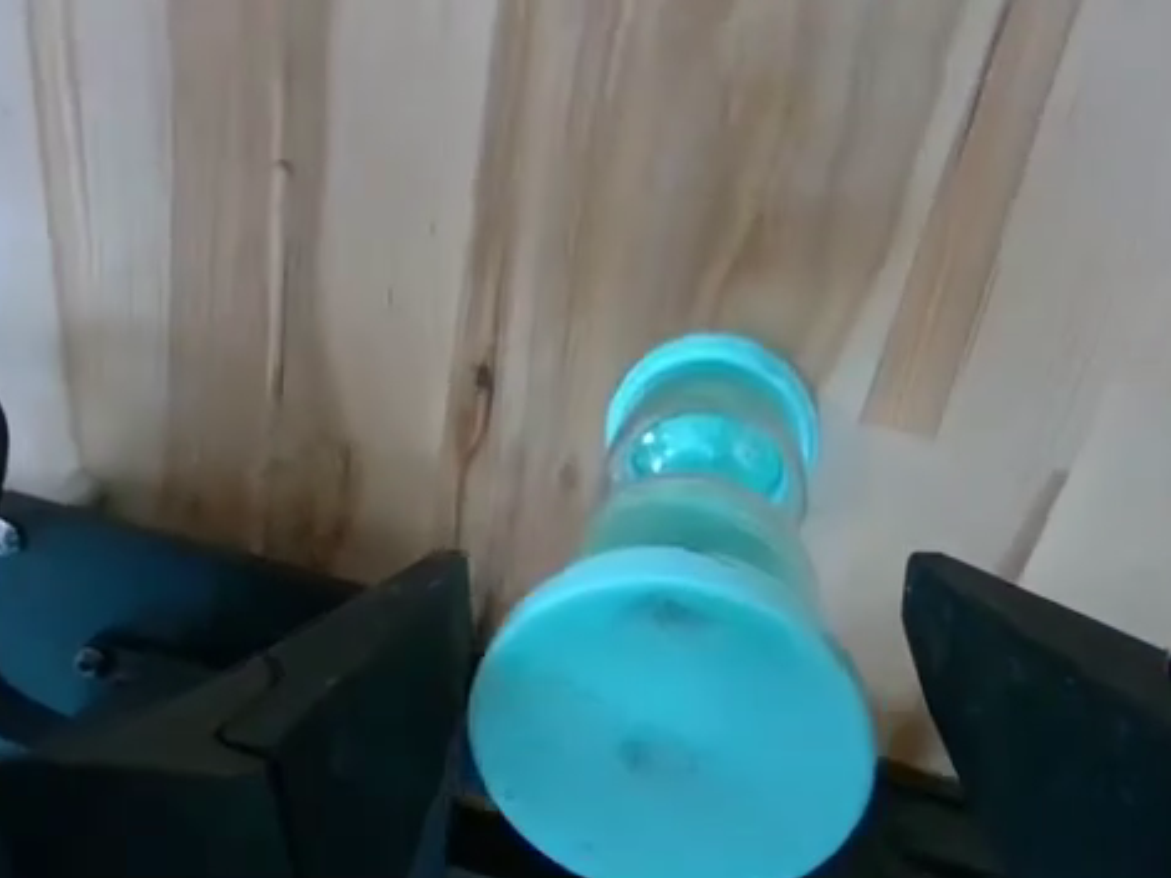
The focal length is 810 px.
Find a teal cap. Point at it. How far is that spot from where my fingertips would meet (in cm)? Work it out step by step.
Where the fingertips would meet: pixel (684, 595), depth: about 11.0 cm
Teal cap: pixel (672, 732), depth: about 8.4 cm
Forward = object depth - fingertip depth = 8.4 - 11.0 = -2.6 cm
Right of the fingertips: about -0.4 cm
Down from the fingertips: about 1.0 cm
Total distance = sqrt(forward^2 + right^2 + down^2) = sqrt((-2.6)^2 + (-0.4)^2 + 1.0^2) = 2.8 cm
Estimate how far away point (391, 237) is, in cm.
17.0
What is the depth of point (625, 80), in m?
0.15
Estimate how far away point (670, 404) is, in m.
0.15
